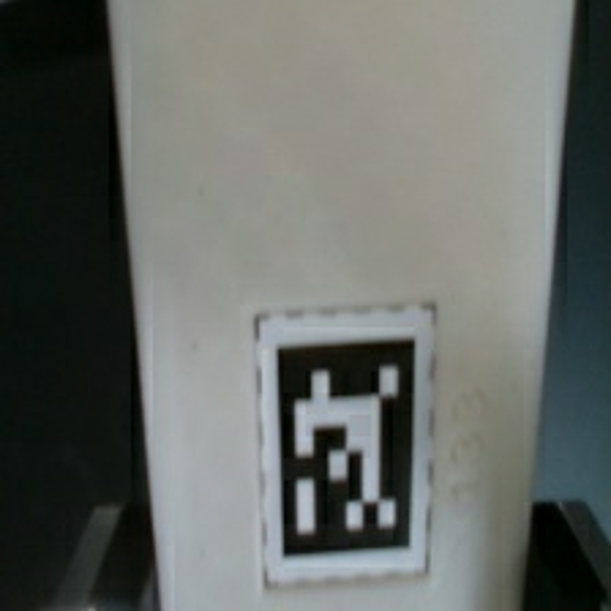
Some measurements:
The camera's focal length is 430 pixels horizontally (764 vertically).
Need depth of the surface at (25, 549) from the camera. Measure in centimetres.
24.6
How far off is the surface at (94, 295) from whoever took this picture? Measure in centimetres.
22.4
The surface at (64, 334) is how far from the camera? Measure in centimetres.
22.6
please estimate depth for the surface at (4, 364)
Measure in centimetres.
22.6
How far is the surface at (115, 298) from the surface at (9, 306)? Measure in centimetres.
5.3
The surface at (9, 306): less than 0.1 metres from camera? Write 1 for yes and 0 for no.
0
